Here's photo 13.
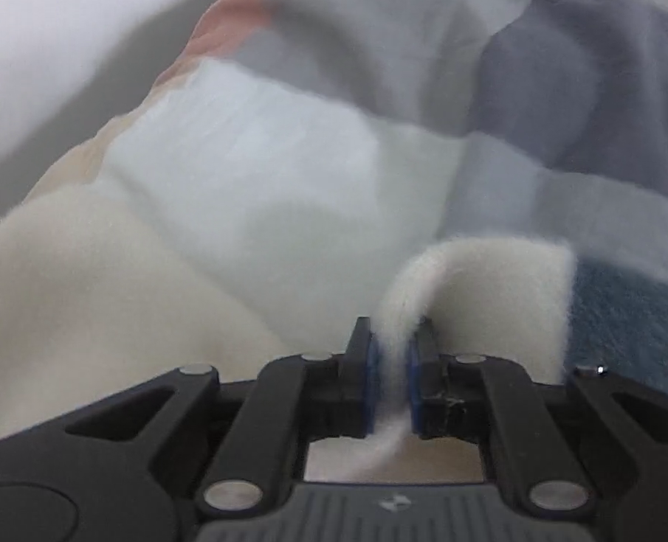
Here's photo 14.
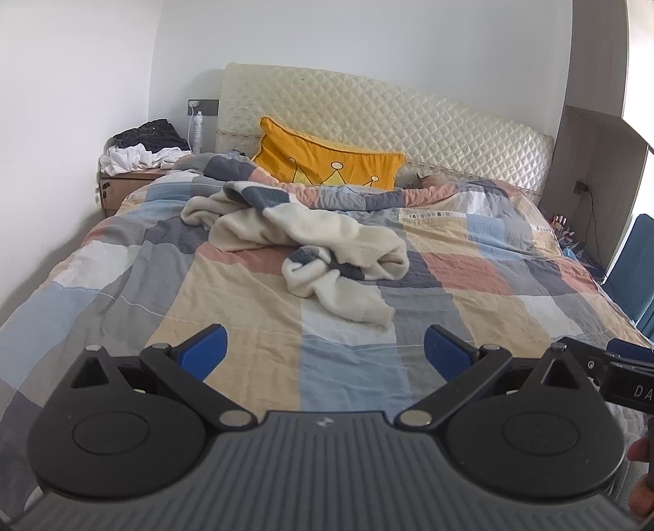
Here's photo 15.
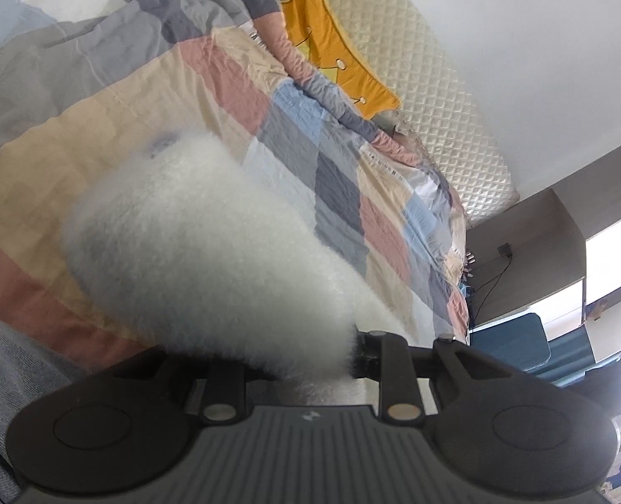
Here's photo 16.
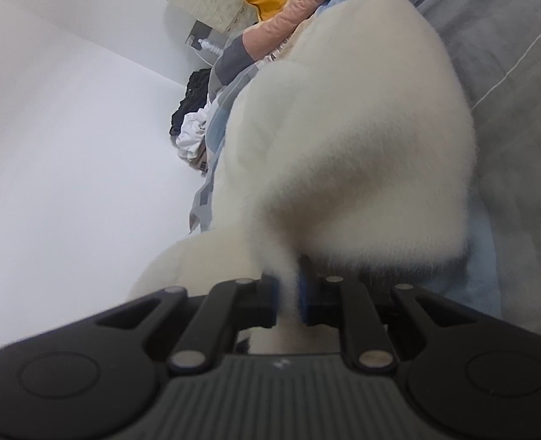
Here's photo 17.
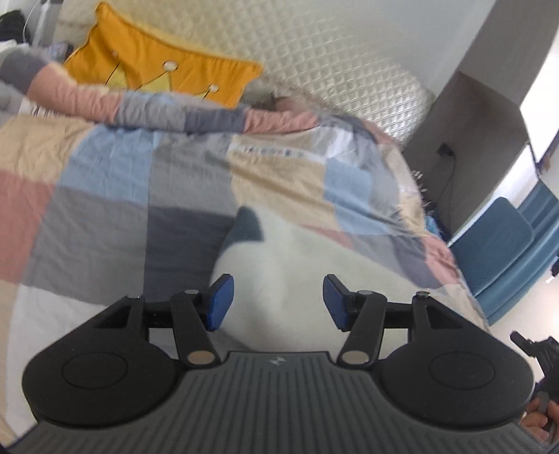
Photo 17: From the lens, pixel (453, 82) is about 117 cm away.
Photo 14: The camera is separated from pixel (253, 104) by 136 cm.
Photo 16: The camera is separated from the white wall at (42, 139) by 111 cm.
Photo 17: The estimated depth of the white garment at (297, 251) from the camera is 37 cm.
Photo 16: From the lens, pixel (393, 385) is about 5 cm away.
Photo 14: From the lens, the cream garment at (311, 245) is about 71 cm away.
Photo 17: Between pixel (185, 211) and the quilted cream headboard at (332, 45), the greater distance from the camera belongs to the quilted cream headboard at (332, 45).
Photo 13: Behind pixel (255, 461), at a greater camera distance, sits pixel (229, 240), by 16 cm.
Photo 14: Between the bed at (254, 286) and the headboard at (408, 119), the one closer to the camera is the bed.
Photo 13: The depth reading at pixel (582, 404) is 9 cm.
